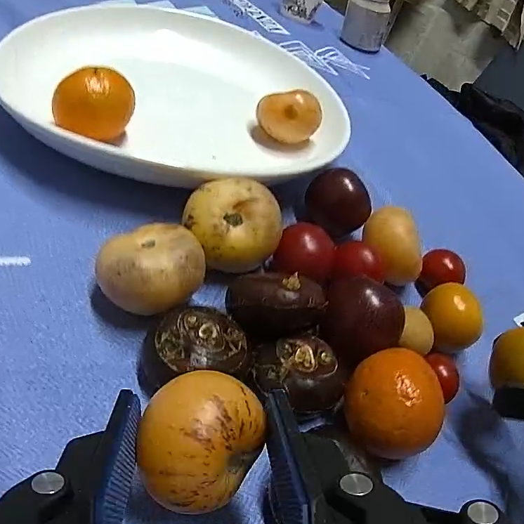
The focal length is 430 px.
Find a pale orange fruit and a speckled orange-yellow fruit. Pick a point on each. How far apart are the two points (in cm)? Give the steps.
Pale orange fruit: at (290, 117), depth: about 25.8 cm
Speckled orange-yellow fruit: at (200, 440), depth: about 10.1 cm
Difference in the image plane: about 15.9 cm
Depth difference = 25.8 - 10.1 = 15.7 cm
Distance = sqrt(difference in the image plane^2 + depth difference^2) = sqrt(15.9^2 + 15.7^2) = 22.3 cm
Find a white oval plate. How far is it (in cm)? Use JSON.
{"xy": [174, 26], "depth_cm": 34.5}
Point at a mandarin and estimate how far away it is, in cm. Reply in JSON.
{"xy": [93, 103], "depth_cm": 21.0}
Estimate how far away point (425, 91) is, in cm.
50.3
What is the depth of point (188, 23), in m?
0.346
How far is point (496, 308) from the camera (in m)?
0.254
